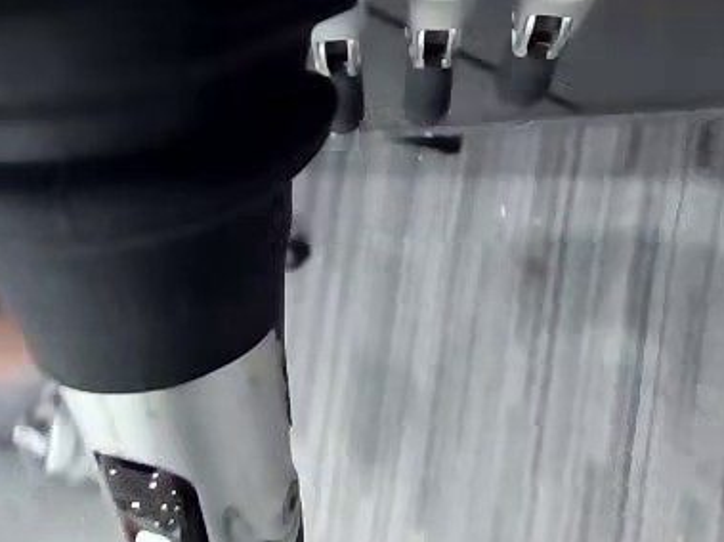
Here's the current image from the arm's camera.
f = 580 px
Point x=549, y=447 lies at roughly 71.7 cm from the camera.
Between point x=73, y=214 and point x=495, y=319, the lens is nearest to point x=73, y=214.
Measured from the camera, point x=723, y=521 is 58.3 cm away.
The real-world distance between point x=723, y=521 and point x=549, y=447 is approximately 18.4 cm.
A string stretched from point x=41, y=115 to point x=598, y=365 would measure 69.0 cm.
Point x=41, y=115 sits 8.6 cm from the camera.
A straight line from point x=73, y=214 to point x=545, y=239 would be 73.3 cm long.
